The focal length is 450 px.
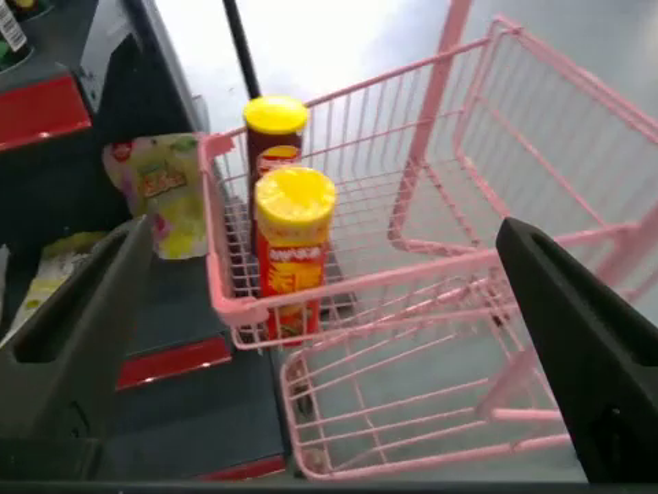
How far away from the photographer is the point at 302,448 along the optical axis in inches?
35.76

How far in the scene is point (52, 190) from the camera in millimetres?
726

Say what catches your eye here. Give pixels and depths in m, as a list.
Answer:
- dark can (273, 137): 0.462 m
- red can (294, 247): 0.388 m

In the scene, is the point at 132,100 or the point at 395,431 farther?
the point at 395,431

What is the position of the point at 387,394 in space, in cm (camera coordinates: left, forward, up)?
(-13.7, 109.4, -35.3)

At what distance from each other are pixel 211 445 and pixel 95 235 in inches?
19.20

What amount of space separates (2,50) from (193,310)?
431 mm

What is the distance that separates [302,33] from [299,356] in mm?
1765

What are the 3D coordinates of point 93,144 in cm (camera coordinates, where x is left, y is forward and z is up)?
(37.6, 69.1, 16.4)

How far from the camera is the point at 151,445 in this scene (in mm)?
928

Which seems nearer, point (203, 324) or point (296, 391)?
point (203, 324)

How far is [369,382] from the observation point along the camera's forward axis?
3.649 ft

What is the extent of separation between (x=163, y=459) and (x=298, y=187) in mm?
790

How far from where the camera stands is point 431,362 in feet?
3.71

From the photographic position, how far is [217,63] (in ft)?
6.40

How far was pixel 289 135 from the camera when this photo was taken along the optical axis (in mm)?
465

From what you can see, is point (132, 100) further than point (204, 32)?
No

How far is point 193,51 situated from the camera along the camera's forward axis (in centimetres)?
203.1
